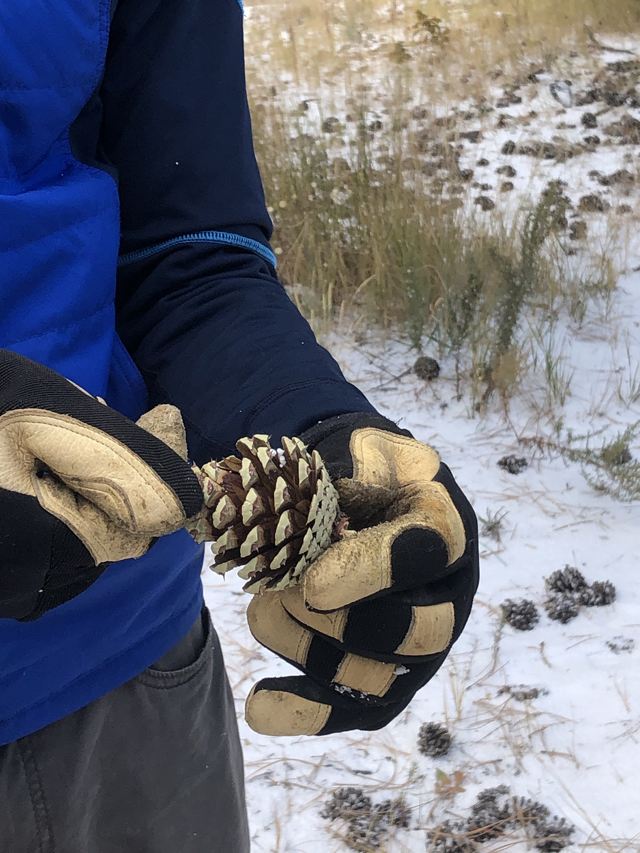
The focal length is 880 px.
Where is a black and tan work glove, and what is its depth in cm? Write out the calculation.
Position in the image: (368, 587)
Endpoints: (317, 732), (420, 443)
Size in pixels = sqrt((420 - 317)^2 + (732 - 443)^2) = 307 px
Physical size: about 15.2 cm
Depth = focal length * physical size / size in pixels = 880 * 15.2 / 307 = 43.6 cm
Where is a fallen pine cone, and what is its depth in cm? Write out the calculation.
Position in the image: (267, 512)
Endpoints: (245, 590), (296, 438)
Size in pixels = sqrt((296 - 245)^2 + (590 - 438)^2) = 160 px
Physical size: about 7.3 cm
Depth = focal length * physical size / size in pixels = 880 * 7.3 / 160 = 40.1 cm
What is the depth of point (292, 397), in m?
0.46
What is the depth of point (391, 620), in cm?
42.2
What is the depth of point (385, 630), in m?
0.42
